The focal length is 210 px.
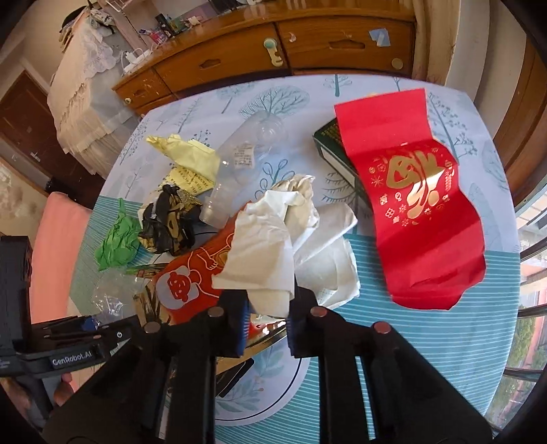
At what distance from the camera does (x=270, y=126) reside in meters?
0.201

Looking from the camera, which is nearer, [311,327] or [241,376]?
[311,327]

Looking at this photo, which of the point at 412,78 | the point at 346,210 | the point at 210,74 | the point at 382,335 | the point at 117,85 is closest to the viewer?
the point at 382,335

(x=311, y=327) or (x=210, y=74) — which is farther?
(x=210, y=74)

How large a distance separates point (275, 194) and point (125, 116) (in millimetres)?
1231

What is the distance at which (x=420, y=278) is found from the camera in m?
0.115

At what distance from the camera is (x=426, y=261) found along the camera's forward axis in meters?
0.115

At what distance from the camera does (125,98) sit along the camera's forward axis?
2.482 feet

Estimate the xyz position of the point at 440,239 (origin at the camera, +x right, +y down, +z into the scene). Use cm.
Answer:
(12.3, 1.8, 11.2)

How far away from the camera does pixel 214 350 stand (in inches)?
2.47

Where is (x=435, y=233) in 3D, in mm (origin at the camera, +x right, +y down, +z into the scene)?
(121, 14, 115)

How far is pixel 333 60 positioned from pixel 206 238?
52.7cm

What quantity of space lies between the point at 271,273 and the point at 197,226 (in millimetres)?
137

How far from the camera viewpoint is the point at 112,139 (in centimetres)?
96.3

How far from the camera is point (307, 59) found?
447 mm

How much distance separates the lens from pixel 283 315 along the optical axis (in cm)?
8.6

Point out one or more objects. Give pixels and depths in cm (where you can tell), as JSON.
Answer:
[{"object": "wooden cabinet", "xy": [307, 44], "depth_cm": 40.3}, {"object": "dark green box", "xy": [330, 143], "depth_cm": 16.9}, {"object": "clear plastic cup", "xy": [239, 164]}]

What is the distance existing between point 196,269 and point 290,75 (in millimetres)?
587
